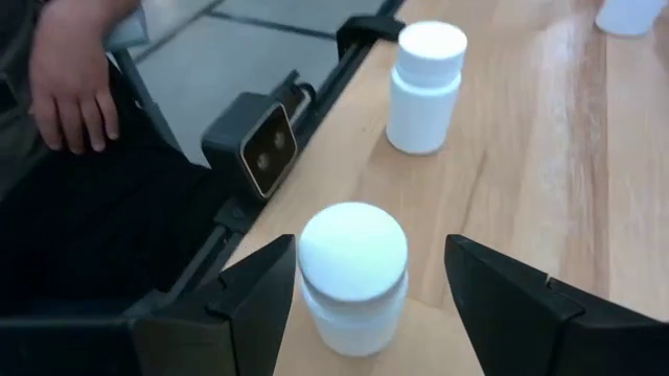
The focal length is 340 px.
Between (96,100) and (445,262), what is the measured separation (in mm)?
533

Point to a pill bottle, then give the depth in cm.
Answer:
(354, 276), 9.9 cm

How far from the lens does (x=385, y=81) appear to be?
269mm

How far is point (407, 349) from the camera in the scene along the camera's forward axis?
152mm

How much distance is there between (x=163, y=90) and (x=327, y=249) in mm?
1851

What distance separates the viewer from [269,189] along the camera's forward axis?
198 millimetres

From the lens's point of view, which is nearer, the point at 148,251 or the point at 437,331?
the point at 437,331

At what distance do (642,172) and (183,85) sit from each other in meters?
1.838

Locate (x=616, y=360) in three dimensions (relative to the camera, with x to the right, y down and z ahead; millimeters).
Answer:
(41, 25, 48)

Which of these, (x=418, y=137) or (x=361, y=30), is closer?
(x=418, y=137)

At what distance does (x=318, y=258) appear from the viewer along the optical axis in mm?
103

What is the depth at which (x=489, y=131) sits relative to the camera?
23.0cm

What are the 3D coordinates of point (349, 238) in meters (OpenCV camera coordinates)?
(0.005, 0.015, 0.106)

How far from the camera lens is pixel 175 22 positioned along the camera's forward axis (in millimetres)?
2095

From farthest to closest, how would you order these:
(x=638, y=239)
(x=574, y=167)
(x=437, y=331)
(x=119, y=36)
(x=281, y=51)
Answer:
(x=281, y=51)
(x=119, y=36)
(x=574, y=167)
(x=638, y=239)
(x=437, y=331)

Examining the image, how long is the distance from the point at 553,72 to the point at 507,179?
0.405 ft

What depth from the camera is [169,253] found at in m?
0.432

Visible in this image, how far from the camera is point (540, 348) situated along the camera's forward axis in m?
0.063
